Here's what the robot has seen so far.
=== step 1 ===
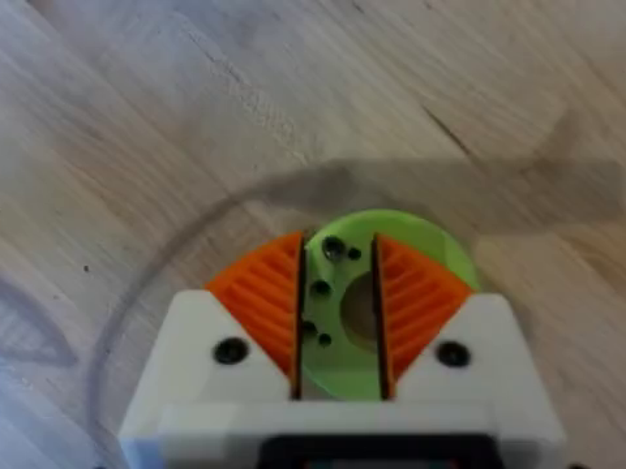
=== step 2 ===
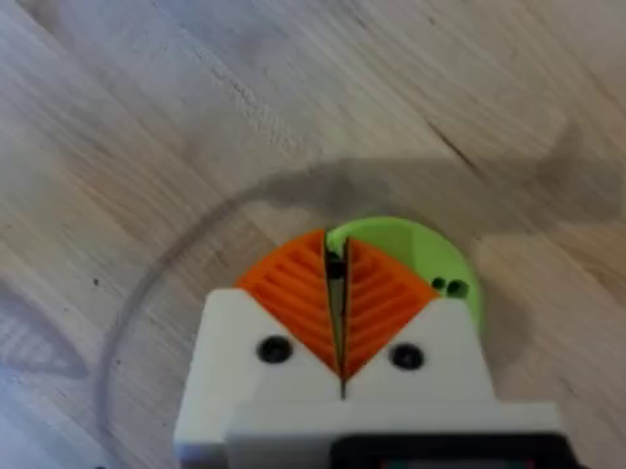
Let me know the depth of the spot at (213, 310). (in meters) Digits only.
0.164
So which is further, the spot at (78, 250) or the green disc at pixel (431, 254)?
spot at (78, 250)
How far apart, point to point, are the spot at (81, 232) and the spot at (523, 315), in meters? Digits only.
0.217
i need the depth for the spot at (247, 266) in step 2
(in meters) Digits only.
0.232
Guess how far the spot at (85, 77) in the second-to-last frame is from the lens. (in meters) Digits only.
0.226
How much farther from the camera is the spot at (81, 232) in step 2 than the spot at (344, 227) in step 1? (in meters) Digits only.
0.036
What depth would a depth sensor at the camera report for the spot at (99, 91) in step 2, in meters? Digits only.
0.229
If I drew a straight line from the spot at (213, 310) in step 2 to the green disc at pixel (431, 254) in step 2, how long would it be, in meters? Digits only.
0.095
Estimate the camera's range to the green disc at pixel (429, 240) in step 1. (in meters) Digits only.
0.200
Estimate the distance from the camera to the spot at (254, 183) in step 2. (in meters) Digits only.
0.228
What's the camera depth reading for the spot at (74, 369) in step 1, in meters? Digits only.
0.238
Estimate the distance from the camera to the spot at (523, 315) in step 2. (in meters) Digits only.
0.226
